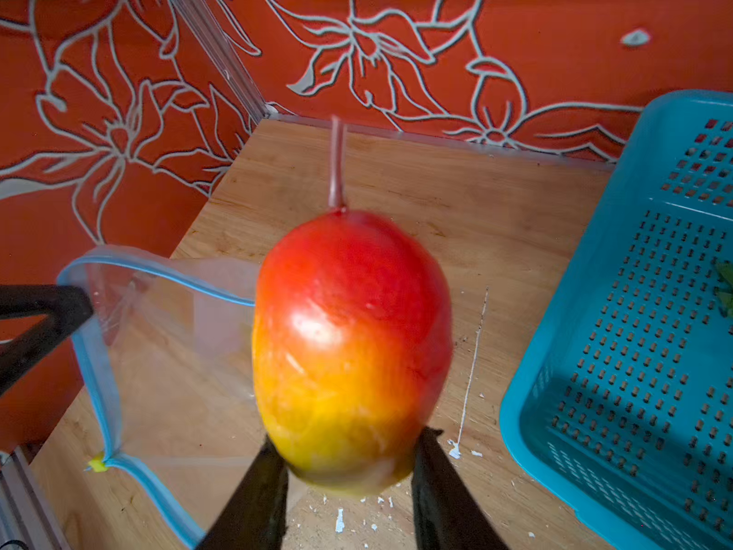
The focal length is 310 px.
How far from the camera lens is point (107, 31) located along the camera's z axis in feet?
1.429

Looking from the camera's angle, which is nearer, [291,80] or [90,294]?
[90,294]

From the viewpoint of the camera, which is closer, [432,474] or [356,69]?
[432,474]

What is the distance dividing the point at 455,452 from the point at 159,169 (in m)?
0.644

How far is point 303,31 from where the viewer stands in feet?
1.536

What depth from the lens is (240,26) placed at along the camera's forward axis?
1.694 ft

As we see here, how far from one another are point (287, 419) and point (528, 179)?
0.456 meters

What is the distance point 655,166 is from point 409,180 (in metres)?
0.280

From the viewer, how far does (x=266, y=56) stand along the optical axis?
1.804ft

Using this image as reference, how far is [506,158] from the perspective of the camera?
0.448m

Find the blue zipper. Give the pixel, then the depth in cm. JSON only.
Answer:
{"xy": [160, 272], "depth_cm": 14.8}

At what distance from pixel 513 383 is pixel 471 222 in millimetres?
232

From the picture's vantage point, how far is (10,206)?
1.335 ft

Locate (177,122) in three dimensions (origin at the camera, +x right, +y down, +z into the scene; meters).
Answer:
(-0.361, -0.272, 0.560)

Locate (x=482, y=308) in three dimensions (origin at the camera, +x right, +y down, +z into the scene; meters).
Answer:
(0.138, 0.037, 0.380)

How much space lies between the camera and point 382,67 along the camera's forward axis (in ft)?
1.508

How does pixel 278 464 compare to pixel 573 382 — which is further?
pixel 573 382

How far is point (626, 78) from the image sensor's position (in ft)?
1.101

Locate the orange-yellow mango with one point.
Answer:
(350,343)
